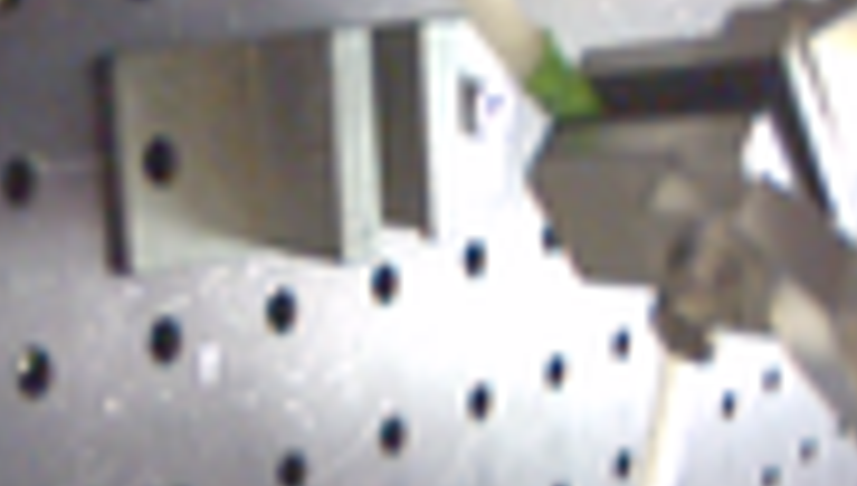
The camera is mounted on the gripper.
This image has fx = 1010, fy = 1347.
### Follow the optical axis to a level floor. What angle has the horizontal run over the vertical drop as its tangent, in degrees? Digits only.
40

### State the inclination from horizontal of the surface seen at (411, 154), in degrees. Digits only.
86

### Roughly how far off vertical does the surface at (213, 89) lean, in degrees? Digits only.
90

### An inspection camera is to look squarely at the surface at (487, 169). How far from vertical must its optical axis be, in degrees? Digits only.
4

